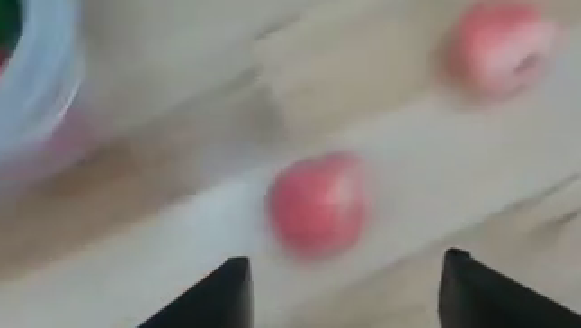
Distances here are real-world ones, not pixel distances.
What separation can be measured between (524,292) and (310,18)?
13.5cm

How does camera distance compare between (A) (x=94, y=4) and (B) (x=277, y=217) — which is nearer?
(B) (x=277, y=217)

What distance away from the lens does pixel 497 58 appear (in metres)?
0.180

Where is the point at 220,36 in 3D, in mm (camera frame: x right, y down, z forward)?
(-24, -42, 196)

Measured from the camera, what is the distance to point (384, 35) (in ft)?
0.655

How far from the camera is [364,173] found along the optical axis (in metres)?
0.190

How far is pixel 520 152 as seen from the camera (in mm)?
194

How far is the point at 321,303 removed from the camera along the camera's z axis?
0.593 feet

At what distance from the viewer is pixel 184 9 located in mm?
197

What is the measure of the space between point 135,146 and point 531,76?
128mm

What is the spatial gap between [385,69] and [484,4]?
4.3 centimetres

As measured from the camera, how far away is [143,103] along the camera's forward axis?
0.625 feet

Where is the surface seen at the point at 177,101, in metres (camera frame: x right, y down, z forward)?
(-0.037, -0.020, 0.191)

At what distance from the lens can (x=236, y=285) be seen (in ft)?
0.295

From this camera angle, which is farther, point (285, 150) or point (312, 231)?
point (285, 150)

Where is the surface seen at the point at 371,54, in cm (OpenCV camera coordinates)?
(2.7, -3.7, 19.8)

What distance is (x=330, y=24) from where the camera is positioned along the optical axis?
0.199m

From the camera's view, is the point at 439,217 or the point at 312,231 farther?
the point at 439,217

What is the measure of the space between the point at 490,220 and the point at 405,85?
5.2 centimetres

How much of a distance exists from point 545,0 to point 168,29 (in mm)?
132

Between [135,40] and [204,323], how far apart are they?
0.140 m
